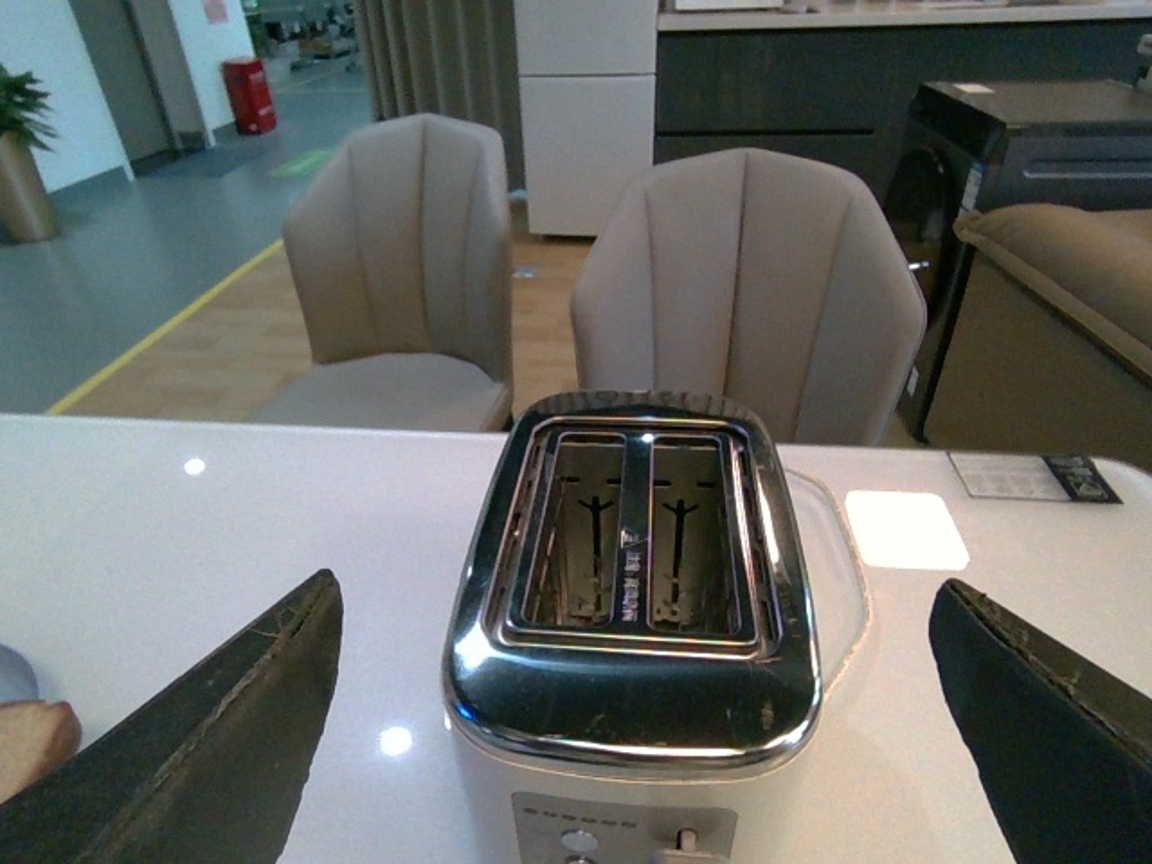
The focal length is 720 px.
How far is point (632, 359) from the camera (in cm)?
108.4
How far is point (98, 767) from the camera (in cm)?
6.4
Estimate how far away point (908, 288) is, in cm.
97.2
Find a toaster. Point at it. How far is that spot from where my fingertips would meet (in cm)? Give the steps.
Where the fingertips would meet: pixel (632, 601), depth ≈ 10.0 cm
Toaster: pixel (634, 632), depth ≈ 28.7 cm
Forward = object depth − fingertip depth = 28.7 − 10.0 = 18.7 cm
Right of the fingertips ≈ 1.6 cm
Down from the fingertips ≈ 5.4 cm
Distance = √(forward² + right² + down²) = √(18.7² + 1.6² + 5.4²) = 19.5 cm
